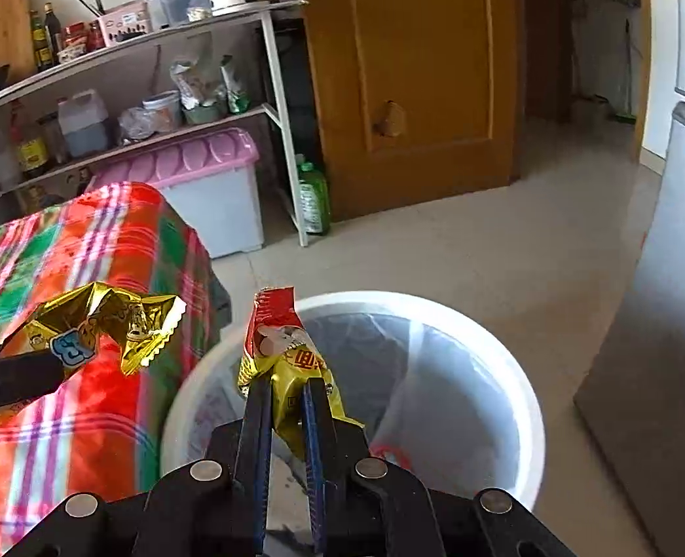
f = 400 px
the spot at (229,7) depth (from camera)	0.782 m.
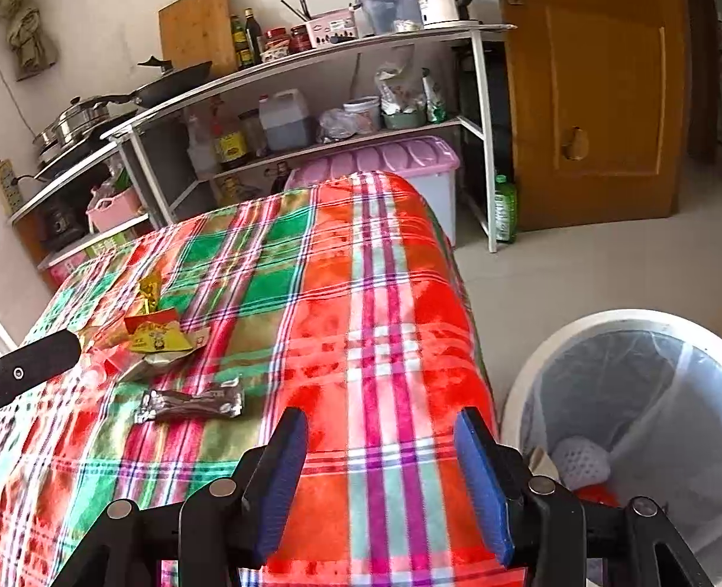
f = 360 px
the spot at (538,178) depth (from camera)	1.089 m.
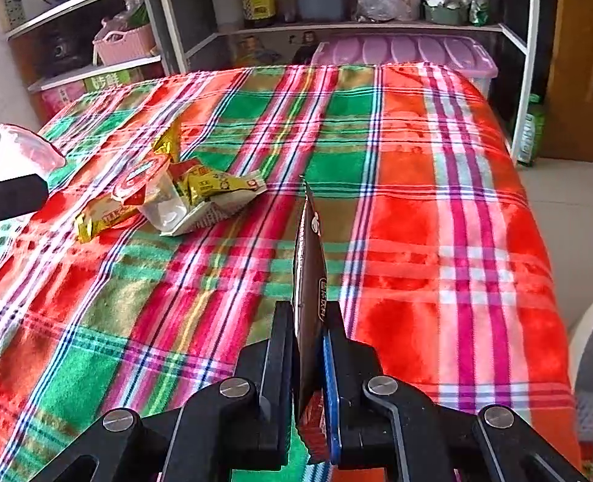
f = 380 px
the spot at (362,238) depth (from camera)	0.217 m.
